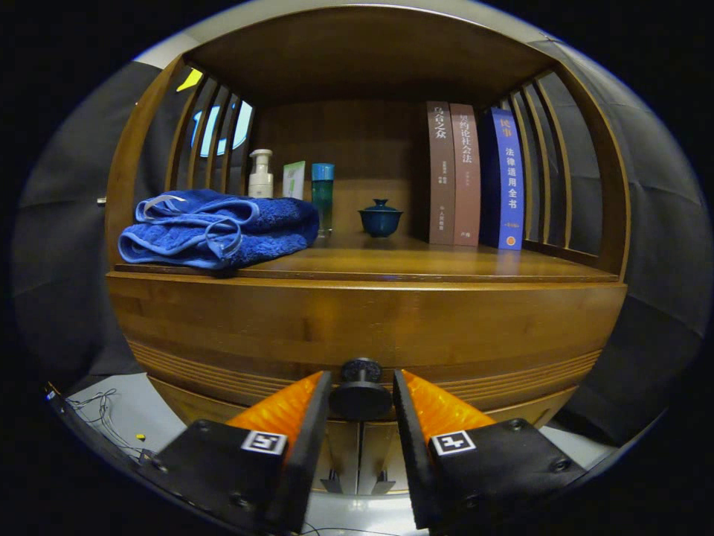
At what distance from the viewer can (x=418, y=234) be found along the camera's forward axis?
483mm

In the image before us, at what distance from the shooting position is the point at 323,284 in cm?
13.9

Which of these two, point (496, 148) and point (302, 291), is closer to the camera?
point (302, 291)

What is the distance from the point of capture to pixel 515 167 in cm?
27.1

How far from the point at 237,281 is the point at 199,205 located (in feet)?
0.50

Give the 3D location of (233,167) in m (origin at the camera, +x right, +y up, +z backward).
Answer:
(-0.256, 0.242, -0.418)

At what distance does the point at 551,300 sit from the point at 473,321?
0.217ft

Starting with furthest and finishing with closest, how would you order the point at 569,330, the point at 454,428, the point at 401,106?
1. the point at 401,106
2. the point at 569,330
3. the point at 454,428

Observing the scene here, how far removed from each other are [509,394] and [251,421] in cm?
18.5

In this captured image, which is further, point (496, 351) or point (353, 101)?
point (353, 101)

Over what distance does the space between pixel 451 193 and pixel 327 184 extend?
19.4 cm

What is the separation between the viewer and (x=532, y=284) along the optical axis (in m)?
0.14

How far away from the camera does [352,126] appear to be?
43.2 cm

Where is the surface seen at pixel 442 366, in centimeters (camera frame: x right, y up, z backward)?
(5.6, -7.3, -13.9)

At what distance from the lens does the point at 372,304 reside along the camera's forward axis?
0.442 ft

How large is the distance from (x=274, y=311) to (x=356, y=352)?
0.06m

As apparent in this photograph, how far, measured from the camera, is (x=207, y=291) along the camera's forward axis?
138 millimetres

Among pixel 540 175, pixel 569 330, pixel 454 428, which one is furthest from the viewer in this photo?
pixel 540 175

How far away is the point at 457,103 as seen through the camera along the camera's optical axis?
26.7 centimetres

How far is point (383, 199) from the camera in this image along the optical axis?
0.38m

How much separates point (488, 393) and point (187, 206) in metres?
0.31

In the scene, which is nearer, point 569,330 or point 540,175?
point 569,330

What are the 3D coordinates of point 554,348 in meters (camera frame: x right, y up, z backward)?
(0.156, -0.071, -0.135)
